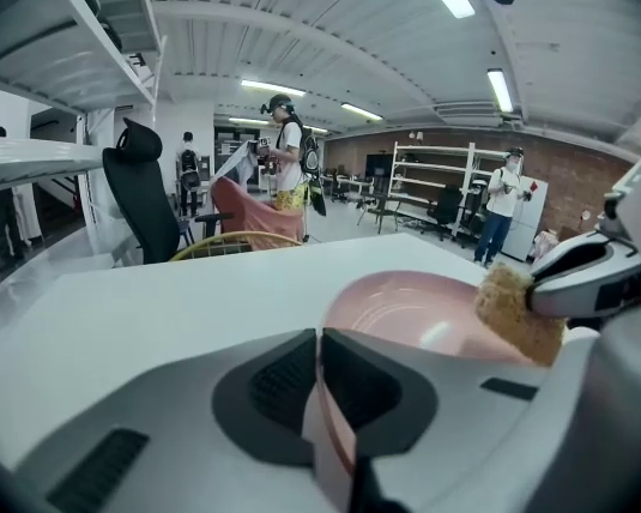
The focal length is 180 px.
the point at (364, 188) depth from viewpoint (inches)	200
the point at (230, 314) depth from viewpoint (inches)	7
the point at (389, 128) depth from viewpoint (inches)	167
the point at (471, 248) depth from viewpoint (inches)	114
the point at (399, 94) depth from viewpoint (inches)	109
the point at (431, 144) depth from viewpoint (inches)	147
